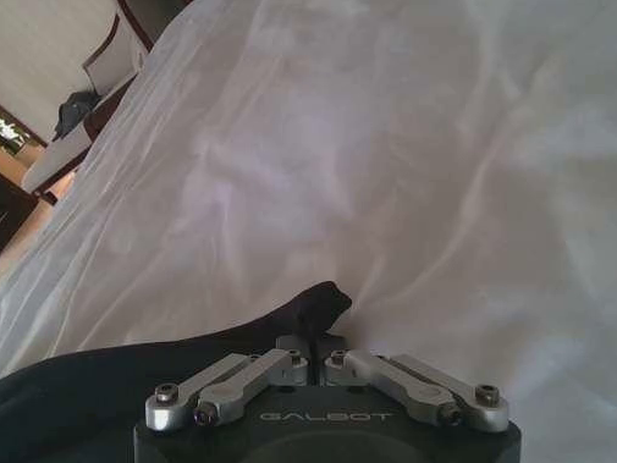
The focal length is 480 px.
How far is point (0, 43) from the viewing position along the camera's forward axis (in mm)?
3548

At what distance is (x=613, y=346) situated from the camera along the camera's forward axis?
0.515ft

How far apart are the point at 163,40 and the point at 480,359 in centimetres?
129.0

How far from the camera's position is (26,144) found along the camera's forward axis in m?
4.763

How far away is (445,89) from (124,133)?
2.064ft

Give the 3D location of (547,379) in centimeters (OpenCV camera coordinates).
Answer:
(8.0, 5.0, 16.3)

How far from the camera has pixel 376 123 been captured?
32.2 cm

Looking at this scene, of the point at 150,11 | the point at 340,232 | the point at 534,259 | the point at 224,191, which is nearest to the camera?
the point at 534,259

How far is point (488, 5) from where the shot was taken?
319 millimetres

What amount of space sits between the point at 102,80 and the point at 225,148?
361.2cm

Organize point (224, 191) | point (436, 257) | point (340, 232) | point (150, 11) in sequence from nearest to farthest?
point (436, 257) → point (340, 232) → point (224, 191) → point (150, 11)

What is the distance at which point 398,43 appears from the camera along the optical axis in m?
0.366

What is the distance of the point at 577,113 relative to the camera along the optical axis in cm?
22.4

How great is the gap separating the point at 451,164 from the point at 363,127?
86 mm

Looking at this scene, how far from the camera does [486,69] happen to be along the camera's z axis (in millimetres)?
284

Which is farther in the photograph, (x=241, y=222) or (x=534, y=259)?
(x=241, y=222)

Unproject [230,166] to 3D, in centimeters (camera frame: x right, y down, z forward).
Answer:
(-6.8, -5.6, 41.2)

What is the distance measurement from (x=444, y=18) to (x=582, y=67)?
0.137 meters

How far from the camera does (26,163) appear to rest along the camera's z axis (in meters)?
4.830

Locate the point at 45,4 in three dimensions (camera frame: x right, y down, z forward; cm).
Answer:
(-188.2, -163.1, 332.0)

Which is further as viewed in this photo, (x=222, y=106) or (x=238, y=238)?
(x=222, y=106)

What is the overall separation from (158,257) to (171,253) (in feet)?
0.056
